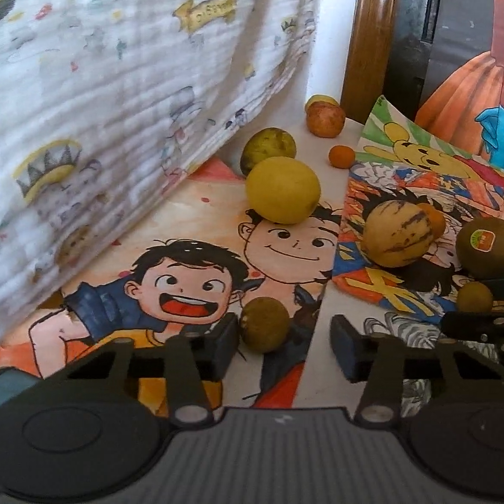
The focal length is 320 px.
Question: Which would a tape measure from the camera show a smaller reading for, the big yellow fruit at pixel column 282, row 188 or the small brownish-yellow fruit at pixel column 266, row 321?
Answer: the small brownish-yellow fruit

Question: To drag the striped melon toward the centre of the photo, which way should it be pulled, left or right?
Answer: left

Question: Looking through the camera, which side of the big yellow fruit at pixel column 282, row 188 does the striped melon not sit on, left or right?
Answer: left

